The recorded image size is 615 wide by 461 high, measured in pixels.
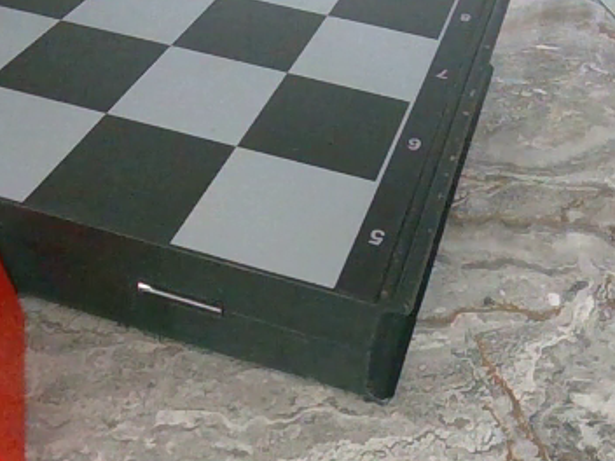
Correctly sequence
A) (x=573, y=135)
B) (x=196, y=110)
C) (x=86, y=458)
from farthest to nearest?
(x=573, y=135), (x=196, y=110), (x=86, y=458)

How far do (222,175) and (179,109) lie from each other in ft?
0.106

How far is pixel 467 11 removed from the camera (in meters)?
0.253

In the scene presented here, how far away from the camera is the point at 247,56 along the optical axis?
0.737ft

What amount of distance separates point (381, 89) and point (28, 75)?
0.106m

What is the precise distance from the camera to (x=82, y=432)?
172 mm

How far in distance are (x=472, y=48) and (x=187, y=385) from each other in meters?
0.145

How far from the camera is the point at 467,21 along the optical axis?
0.246m

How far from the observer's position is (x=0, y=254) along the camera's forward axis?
190 millimetres

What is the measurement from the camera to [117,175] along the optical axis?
0.597 ft

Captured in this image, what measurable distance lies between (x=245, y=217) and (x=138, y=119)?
0.051 metres

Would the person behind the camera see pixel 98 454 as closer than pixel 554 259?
Yes

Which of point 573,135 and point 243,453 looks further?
point 573,135

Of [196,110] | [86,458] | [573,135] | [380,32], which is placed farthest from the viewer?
[573,135]

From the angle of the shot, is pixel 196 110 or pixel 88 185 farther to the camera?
pixel 196 110

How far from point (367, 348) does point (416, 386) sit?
0.029 metres

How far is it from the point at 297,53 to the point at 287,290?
0.099 m

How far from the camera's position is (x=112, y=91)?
8.22 inches

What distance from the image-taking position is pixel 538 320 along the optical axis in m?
0.201

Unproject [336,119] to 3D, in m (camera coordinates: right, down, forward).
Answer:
(0.009, -0.032, 0.202)

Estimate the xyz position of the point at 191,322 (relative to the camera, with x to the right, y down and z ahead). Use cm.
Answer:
(-3.0, 2.4, 18.1)

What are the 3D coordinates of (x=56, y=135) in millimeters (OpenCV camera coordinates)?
(-68, -26, 193)

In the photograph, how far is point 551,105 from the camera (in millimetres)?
285
